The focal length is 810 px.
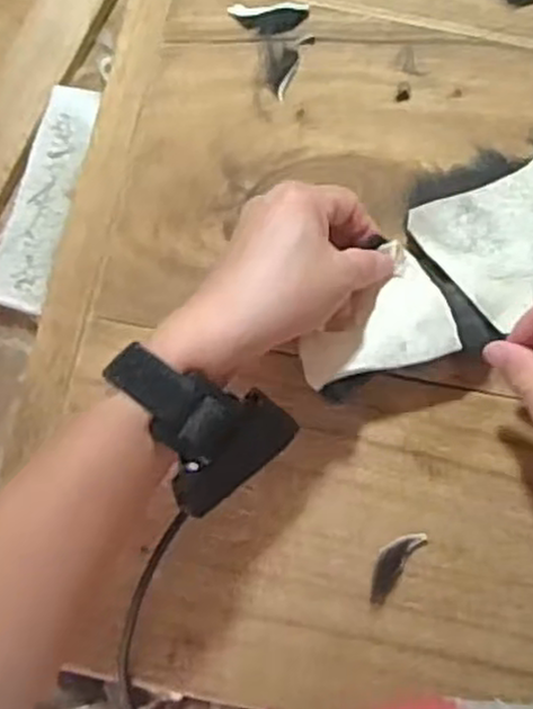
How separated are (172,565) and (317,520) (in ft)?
0.29

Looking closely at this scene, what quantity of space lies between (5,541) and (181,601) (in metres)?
0.16

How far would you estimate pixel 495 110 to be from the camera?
1.618 ft

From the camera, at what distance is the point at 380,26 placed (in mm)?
516

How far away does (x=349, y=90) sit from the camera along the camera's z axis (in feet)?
1.68

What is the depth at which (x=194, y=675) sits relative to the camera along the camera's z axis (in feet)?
1.54

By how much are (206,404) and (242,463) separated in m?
0.06

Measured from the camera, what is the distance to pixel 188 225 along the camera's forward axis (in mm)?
524

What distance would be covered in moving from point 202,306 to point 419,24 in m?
0.26

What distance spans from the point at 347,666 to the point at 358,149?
0.31 metres

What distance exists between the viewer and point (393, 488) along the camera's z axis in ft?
1.53

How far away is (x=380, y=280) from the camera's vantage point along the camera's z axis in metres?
0.47

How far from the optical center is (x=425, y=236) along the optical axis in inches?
18.45

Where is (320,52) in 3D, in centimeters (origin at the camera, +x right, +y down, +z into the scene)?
(3.7, -19.3, 51.8)

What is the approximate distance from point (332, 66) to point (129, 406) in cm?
27.0

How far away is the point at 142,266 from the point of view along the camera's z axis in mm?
518

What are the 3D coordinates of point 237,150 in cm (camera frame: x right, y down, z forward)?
(-1.5, -12.8, 51.8)

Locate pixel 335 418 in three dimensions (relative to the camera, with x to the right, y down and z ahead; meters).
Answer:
(0.043, 0.037, 0.477)
